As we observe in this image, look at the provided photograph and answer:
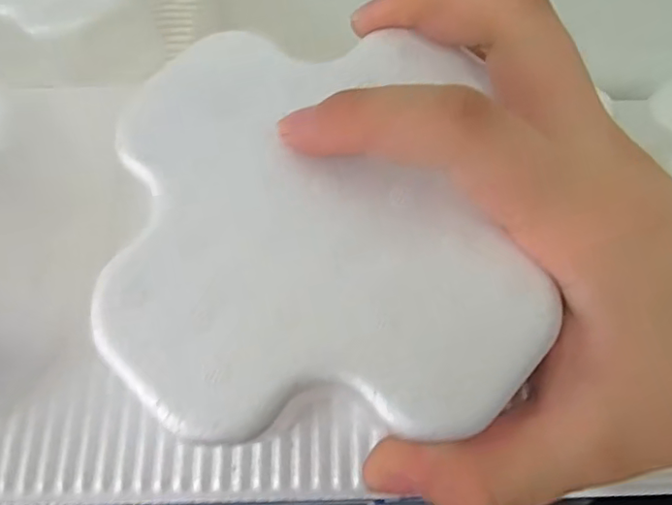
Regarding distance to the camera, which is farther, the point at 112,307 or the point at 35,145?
the point at 35,145

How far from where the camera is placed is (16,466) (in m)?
0.176

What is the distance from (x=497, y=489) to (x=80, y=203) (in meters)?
0.146

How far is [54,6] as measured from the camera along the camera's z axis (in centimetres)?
24.0

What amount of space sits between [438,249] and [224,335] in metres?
0.057

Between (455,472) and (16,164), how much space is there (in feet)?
0.490

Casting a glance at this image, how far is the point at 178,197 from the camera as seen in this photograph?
149 millimetres

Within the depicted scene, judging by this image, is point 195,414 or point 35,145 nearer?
point 195,414

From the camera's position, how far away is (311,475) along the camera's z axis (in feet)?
0.571

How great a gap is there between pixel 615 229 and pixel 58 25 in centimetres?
23.7

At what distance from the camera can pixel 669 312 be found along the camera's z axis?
134mm

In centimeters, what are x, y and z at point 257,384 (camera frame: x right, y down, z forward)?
(-1.9, 3.1, 13.4)

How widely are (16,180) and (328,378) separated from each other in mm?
110

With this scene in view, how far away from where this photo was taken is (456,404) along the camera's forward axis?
132 millimetres

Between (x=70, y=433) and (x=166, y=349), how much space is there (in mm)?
69

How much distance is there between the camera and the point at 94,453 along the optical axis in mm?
176

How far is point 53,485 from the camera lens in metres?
0.174

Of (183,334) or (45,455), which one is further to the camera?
(45,455)

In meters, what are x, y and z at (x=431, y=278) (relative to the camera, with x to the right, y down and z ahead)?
(0.023, 0.006, 0.140)

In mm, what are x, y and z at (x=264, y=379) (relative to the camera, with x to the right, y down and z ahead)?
(-17, 30, 135)

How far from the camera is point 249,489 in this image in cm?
17.3
